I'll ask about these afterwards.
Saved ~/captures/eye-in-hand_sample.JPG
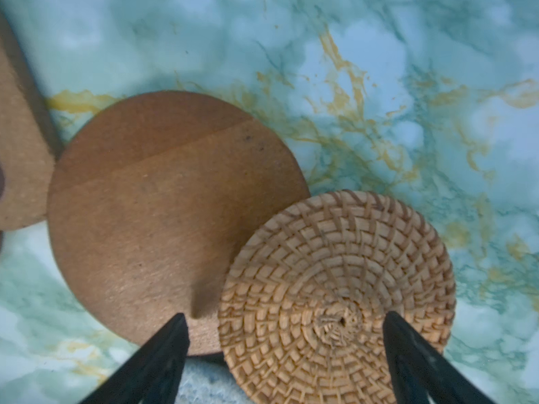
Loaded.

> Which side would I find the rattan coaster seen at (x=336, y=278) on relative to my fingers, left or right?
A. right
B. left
A
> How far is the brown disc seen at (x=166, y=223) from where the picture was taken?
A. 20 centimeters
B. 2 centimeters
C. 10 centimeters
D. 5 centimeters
C
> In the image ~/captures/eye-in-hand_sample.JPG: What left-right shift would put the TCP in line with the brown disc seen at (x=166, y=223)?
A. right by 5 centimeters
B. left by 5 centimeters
B
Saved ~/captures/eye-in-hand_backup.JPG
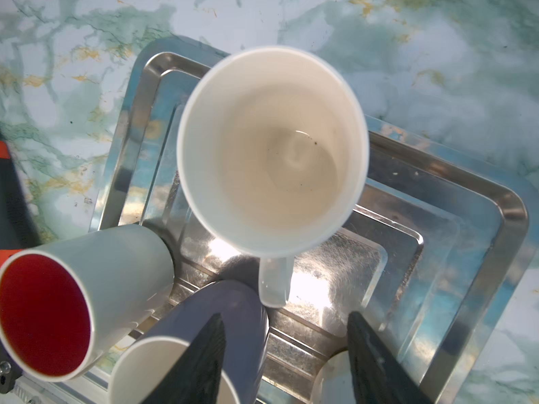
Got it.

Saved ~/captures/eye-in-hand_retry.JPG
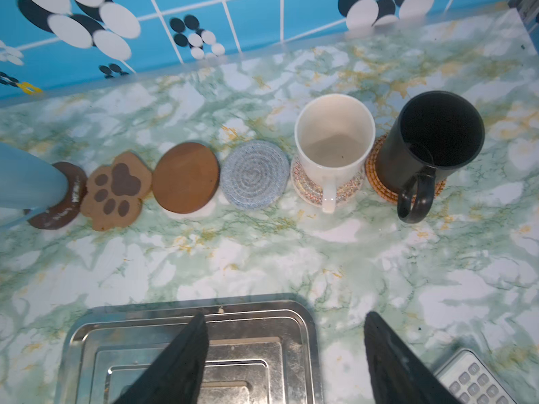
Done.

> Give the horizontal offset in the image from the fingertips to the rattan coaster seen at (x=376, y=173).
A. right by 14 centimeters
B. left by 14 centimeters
A
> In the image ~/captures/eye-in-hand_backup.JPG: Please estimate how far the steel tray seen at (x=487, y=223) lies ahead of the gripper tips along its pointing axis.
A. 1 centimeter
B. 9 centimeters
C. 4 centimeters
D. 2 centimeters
B
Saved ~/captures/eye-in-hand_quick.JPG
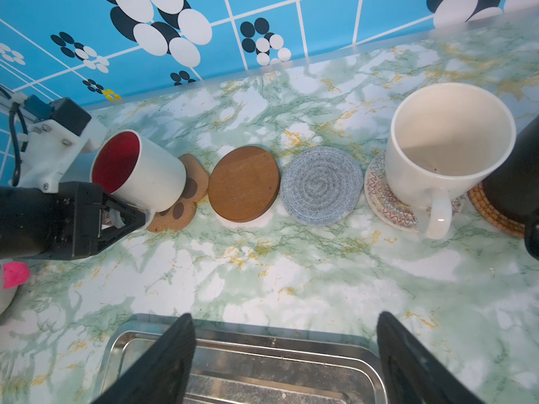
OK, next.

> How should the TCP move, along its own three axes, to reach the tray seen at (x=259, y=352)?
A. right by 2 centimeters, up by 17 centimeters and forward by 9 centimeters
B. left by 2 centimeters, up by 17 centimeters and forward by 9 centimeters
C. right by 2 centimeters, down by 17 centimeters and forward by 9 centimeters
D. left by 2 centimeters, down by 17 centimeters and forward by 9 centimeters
D
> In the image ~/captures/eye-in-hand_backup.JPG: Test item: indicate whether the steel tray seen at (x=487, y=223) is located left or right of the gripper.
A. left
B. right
B
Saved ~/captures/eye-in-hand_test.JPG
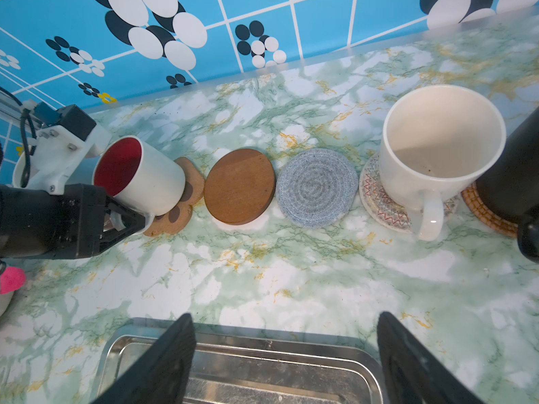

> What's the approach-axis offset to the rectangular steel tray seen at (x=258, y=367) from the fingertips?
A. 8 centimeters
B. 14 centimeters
A
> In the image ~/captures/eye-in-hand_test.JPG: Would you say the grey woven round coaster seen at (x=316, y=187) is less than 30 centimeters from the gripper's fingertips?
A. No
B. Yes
B
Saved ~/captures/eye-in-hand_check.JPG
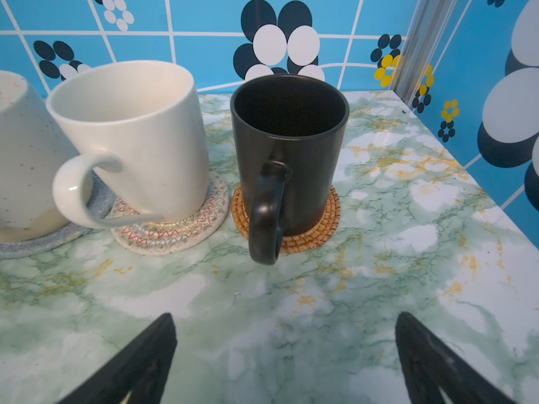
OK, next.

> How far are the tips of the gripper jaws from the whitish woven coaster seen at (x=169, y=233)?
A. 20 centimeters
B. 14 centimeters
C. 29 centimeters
B
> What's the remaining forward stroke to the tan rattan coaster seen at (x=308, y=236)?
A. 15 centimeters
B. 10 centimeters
B
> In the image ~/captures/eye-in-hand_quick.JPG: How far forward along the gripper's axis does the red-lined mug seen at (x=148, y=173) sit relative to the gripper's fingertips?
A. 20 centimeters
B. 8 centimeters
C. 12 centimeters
A
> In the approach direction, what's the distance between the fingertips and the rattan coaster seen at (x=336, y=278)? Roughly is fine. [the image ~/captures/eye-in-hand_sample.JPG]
1 centimeter
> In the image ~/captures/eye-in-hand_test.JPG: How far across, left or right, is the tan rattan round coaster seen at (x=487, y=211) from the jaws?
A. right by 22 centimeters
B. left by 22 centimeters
A
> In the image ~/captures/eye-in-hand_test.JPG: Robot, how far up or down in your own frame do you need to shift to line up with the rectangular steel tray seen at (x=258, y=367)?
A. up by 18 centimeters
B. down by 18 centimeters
B
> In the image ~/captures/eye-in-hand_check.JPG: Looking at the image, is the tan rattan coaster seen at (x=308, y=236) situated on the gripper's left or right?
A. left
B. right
B
